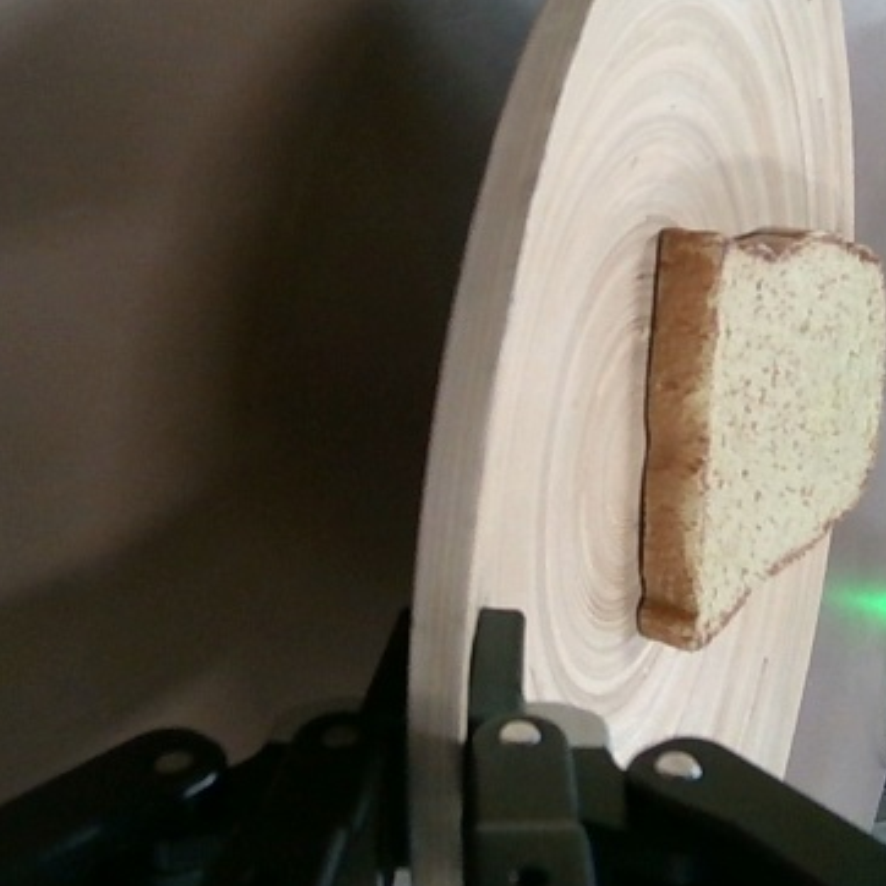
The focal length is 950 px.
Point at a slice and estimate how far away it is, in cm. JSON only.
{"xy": [769, 319], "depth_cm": 26.9}
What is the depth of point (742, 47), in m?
0.252
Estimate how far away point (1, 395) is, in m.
0.147
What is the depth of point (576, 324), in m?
0.202
